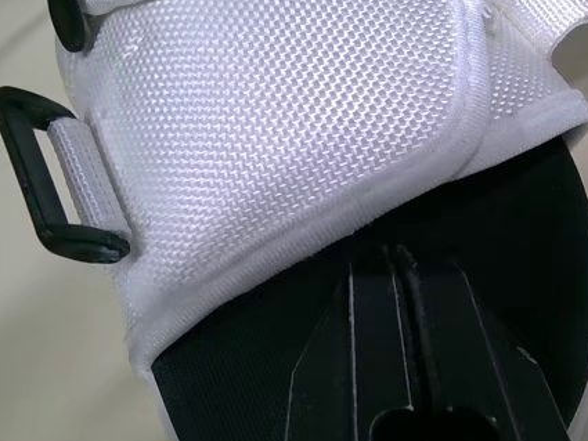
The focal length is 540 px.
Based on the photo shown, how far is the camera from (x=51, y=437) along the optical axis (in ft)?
0.380

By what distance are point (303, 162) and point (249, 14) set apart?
3.3cm

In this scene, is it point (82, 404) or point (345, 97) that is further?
point (82, 404)

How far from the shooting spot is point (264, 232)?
0.092 metres

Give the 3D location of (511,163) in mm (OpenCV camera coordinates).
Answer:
(43, -11, 103)

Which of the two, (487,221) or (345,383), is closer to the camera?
(345,383)

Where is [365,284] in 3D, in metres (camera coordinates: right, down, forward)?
(0.011, 0.010, 0.083)

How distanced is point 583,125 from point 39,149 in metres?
0.101

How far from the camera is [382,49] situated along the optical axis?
94 millimetres

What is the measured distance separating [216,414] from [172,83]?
2.41 inches

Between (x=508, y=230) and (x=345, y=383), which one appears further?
(x=508, y=230)

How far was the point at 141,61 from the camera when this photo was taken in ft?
0.361

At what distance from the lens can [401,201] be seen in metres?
0.091

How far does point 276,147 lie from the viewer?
0.094m

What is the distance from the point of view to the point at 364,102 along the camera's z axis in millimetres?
91

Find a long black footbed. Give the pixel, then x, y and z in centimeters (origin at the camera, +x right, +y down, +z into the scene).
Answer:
[540,268], at (4.7, 0.9, 9.8)

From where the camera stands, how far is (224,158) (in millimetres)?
97

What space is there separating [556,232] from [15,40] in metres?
0.192
